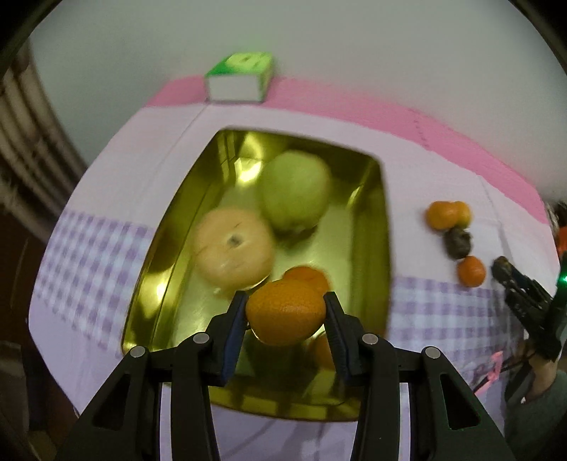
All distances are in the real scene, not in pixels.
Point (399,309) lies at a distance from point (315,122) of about 27.9 centimeters.
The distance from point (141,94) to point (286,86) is 41.4 centimeters.
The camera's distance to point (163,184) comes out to 22.3 centimeters.
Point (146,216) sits 20.3 centimeters from the camera.
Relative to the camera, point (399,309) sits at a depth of 18.0 centimeters.
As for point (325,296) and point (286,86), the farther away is point (286,86).
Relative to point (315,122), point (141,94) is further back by 10.5 centimeters.
